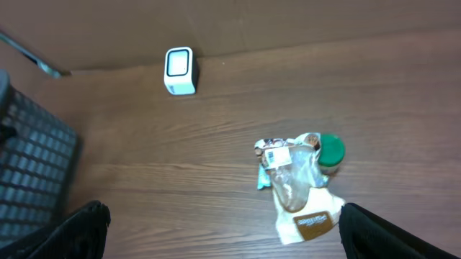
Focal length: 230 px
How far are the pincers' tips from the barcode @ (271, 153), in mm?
401
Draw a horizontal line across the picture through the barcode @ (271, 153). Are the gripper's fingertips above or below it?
below
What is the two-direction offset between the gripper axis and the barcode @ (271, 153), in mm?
right 86; down 178
